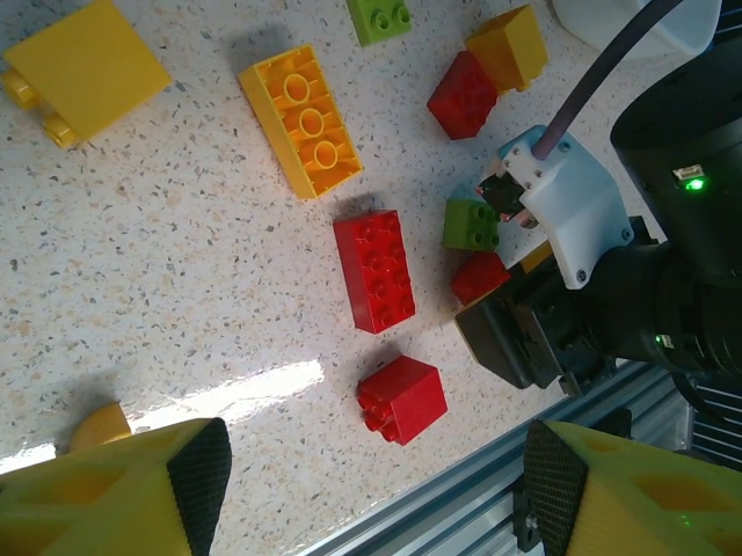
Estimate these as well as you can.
the small red lego @ (400, 400) how wide
a) 53 millimeters b) 109 millimeters
a)
length the long red lego @ (373, 270) please
a) 64 millimeters b) 129 millimeters
a)
Please tell me the depth of the yellow lego @ (303, 119) as seen from the camera.
a) 104 millimeters b) 429 millimeters c) 872 millimeters d) 211 millimeters
d)
